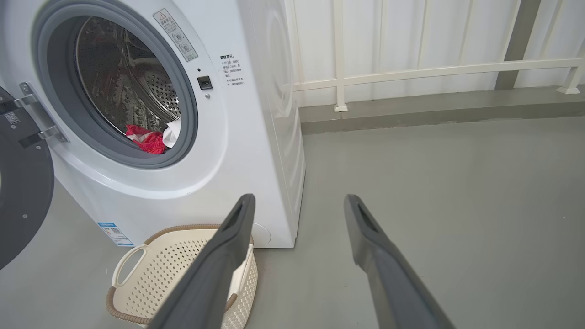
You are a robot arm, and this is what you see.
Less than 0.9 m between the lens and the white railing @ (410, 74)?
No
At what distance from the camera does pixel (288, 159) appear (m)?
About 0.609 m
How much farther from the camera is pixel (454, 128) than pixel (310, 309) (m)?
About 0.584 m
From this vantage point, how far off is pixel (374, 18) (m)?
About 1.115 m
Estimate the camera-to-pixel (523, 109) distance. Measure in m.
About 1.060 m
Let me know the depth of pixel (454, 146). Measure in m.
About 0.980 m
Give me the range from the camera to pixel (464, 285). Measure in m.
About 0.506 m
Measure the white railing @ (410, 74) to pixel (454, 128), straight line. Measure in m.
About 0.376 m
